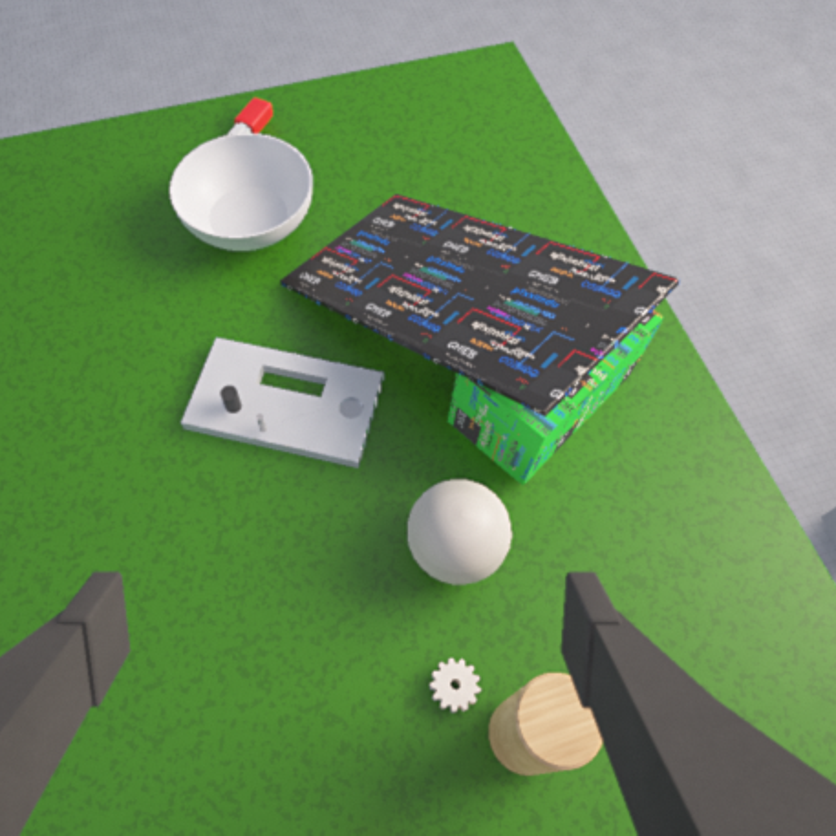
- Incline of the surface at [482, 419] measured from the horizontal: 90 deg
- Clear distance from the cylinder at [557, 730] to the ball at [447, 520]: 2 inches
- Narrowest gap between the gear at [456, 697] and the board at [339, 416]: 5 inches
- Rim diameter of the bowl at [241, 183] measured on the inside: 4 inches
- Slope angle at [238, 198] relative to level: 1 deg
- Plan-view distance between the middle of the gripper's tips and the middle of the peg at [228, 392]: 8 inches
